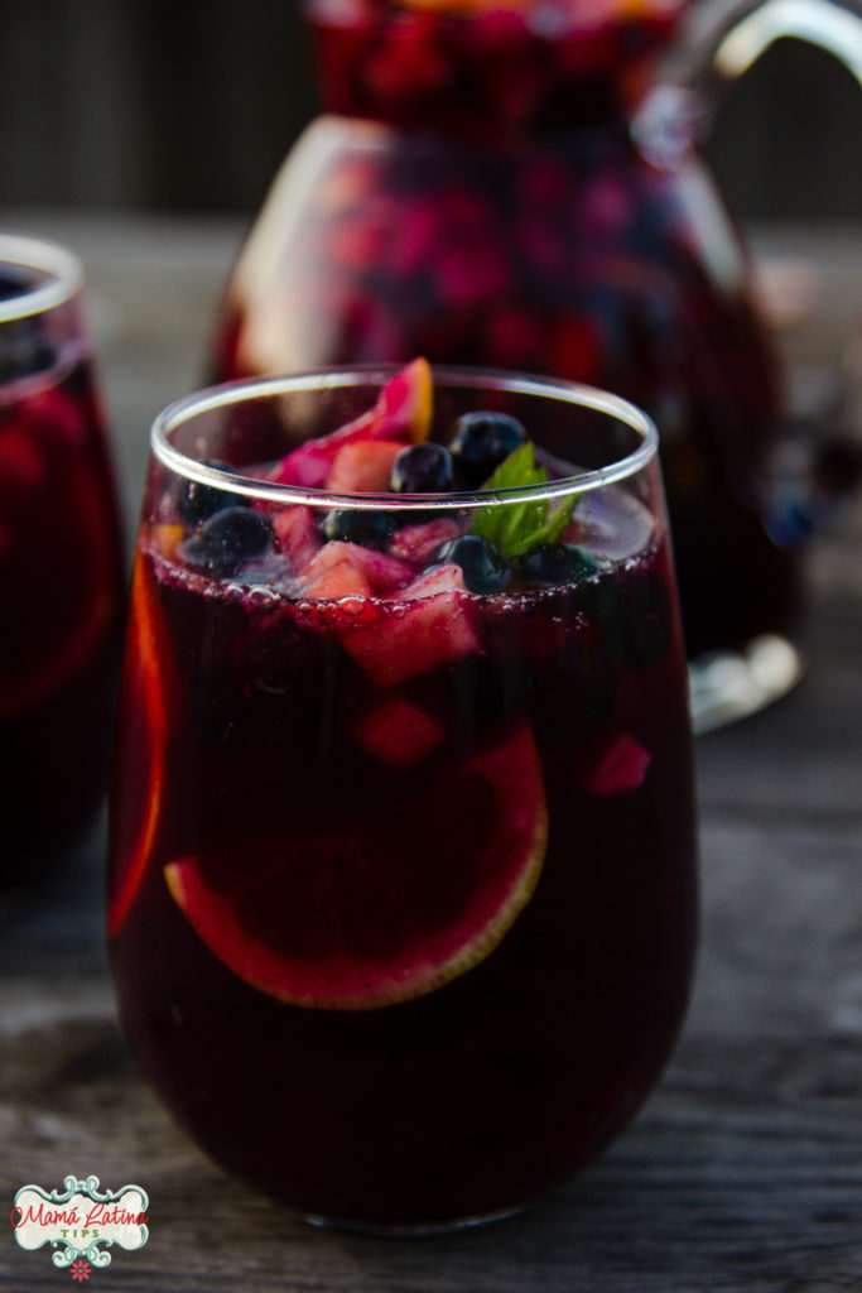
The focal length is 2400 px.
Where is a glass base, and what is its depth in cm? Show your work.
Pixel: (410, 1226)
Edge pixels: (302, 1219), (521, 1210)
Span in pixels = sqrt((521 - 302)^2 + (1219 - 1210)^2) = 219 px
Physical span ≈ 3.4 cm
Distance = focal length * physical span / span in pixels = 2400 * 3.4 / 219 = 37.3 cm
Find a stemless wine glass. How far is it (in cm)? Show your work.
Pixel: (399, 788)
Edge pixels: (399, 374), (407, 1227)
Span in pixels = sqrt((407 - 399)^2 + (1227 - 374)^2) = 853 px
Physical span ≈ 12.6 cm
Distance = focal length * physical span / span in pixels = 2400 * 12.6 / 853 = 35.5 cm
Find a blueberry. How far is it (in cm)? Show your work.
Pixel: (229, 541)
Edge pixels: (187, 561), (269, 520)
Span in pixels = sqrt((269 - 187)^2 + (561 - 520)^2) = 92 px
Physical span ≈ 1.3 cm
Distance = focal length * physical span / span in pixels = 2400 * 1.3 / 92 = 33.9 cm
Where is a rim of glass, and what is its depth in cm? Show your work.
Pixel: (379, 379)
Edge pixels: (150, 437), (654, 437)
Span in pixels = 654 - 150 = 504 px
Physical span ≈ 8.0 cm
Distance = focal length * physical span / span in pixels = 2400 * 8.0 / 504 = 38.1 cm
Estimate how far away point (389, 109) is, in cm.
50.0
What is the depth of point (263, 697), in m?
0.35
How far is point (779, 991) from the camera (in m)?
0.44
